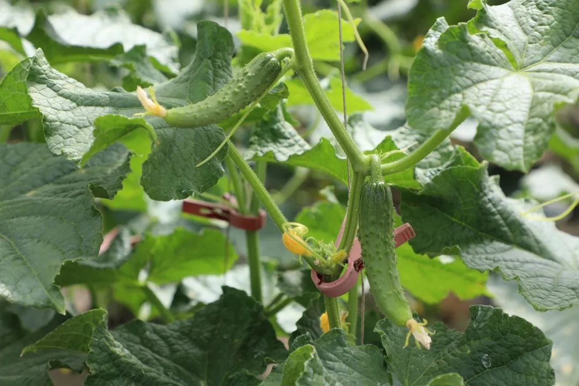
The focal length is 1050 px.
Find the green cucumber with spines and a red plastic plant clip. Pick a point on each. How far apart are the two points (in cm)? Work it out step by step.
Green cucumber with spines: at (381, 248), depth ≈ 51.5 cm
Red plastic plant clip: at (355, 264), depth ≈ 55.9 cm
Gap across the image ≈ 1.5 cm
Depth gap = 55.9 − 51.5 = 4.4 cm
Total distance = √(gap across the image² + depth gap²) = √(1.5² + 4.4²) = 4.6 cm
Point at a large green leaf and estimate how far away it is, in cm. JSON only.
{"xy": [169, 141], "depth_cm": 55.3}
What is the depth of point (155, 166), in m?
0.545
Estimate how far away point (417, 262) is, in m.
0.717
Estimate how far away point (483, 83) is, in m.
0.505
